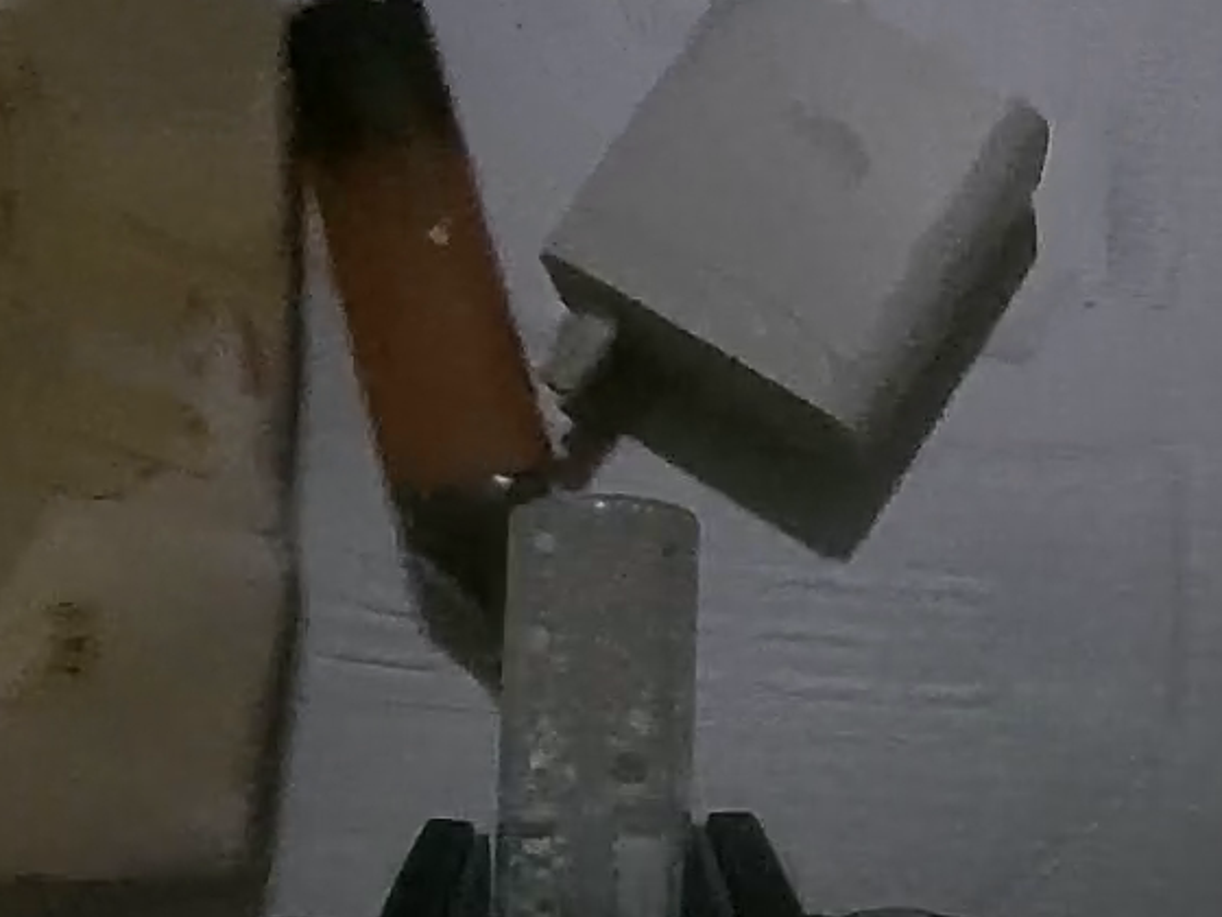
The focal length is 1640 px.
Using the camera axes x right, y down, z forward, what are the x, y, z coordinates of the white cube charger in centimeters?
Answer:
(2.6, -3.7, 24.3)
